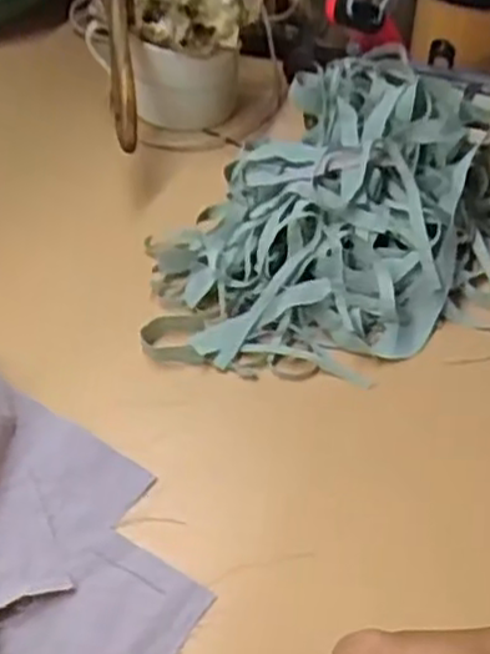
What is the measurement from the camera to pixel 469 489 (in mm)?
415

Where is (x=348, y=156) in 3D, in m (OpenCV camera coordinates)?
(0.065, -0.100, 0.518)

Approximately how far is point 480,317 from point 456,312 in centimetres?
1.5

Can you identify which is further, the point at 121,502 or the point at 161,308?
the point at 161,308

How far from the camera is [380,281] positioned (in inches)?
19.05

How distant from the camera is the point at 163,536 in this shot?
15.03 inches

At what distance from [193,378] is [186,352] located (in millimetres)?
16

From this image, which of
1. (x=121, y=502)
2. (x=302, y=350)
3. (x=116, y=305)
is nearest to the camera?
(x=121, y=502)

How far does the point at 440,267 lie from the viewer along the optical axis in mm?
489

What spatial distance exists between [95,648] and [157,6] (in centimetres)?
43.6

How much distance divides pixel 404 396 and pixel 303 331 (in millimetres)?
71

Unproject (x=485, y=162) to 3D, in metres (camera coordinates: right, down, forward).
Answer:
(0.159, -0.105, 0.549)

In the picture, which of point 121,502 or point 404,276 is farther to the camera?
point 404,276

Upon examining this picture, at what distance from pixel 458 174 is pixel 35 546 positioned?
33.6 centimetres

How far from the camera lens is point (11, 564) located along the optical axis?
362 millimetres

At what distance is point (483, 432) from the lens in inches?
17.28

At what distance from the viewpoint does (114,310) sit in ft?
1.70

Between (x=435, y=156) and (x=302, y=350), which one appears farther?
(x=435, y=156)

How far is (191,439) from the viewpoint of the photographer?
431mm

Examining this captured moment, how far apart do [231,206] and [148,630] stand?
0.978 feet

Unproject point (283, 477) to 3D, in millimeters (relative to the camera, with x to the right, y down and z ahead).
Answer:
(20, 78, 411)

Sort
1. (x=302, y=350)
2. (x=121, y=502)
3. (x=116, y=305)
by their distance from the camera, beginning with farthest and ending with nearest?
(x=116, y=305) > (x=302, y=350) > (x=121, y=502)

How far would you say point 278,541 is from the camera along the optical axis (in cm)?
37.9
